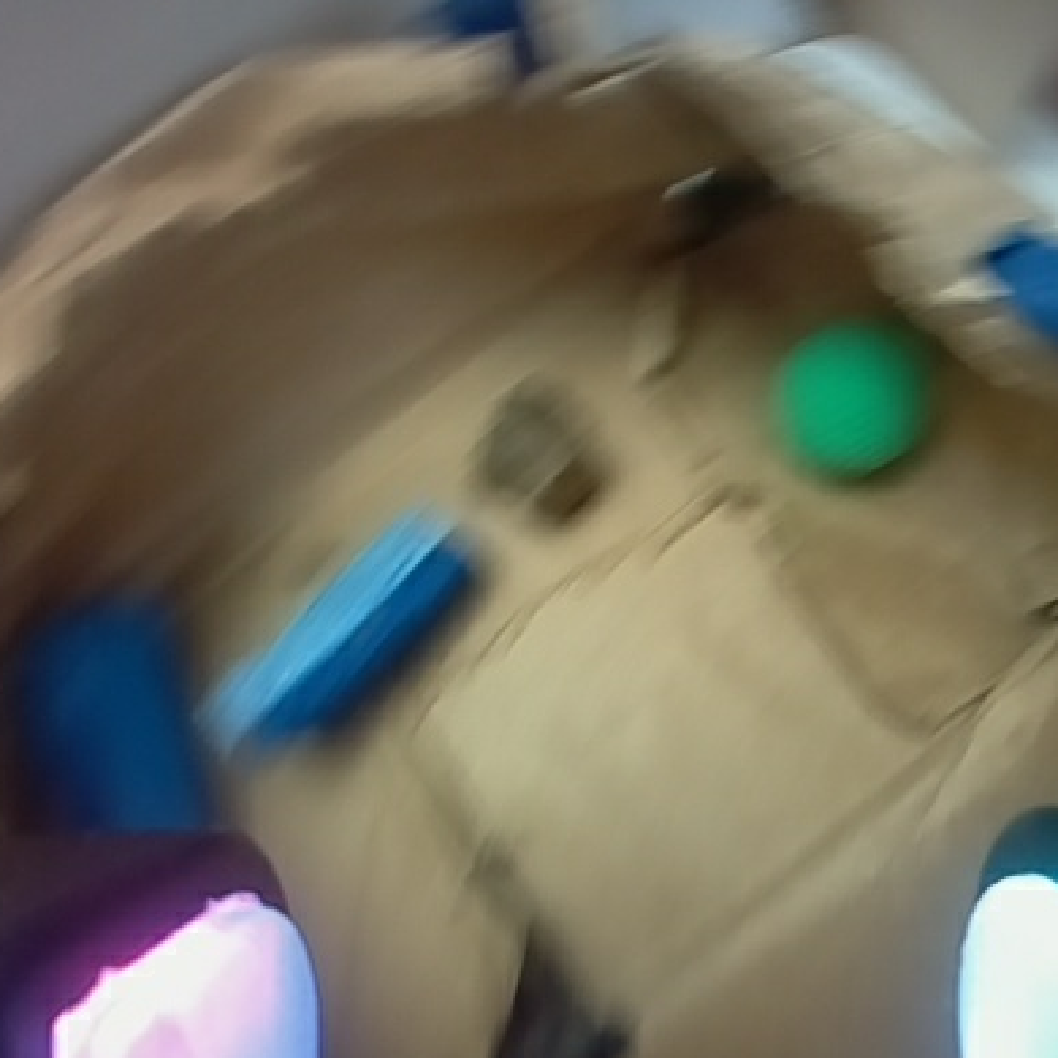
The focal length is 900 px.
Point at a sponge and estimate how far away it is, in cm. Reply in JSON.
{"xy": [340, 636], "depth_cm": 21.0}
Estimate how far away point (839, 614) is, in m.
0.237
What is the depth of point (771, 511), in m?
0.246
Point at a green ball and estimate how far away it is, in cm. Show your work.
Position in the image: (847, 400)
Opposite edges: (774, 402), (934, 402)
Size in the image = 934 − 774 = 160 px
True size ≈ 4.1 cm
Depth = focal length × true size ÷ size in the image = 900 × 4.1 ÷ 160 = 23.1 cm
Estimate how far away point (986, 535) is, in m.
0.242
